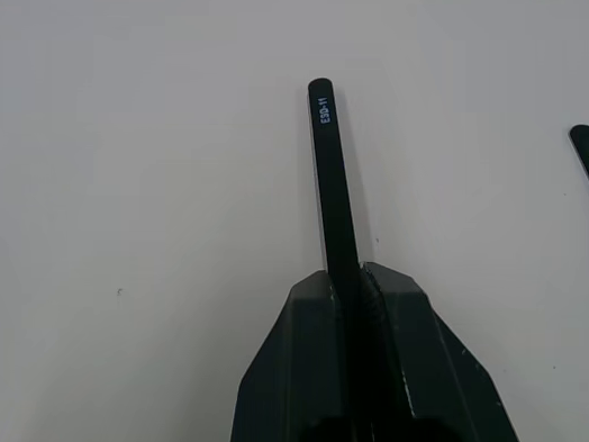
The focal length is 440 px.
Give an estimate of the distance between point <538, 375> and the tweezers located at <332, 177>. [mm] 68 millimeters
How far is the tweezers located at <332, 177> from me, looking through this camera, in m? The depth is 0.121 meters.
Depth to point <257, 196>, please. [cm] That's 12.1 centimeters.
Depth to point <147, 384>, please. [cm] It's about 9.2 centimeters away.
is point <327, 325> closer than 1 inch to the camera no
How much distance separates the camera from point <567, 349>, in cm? 9.3 centimeters or so.
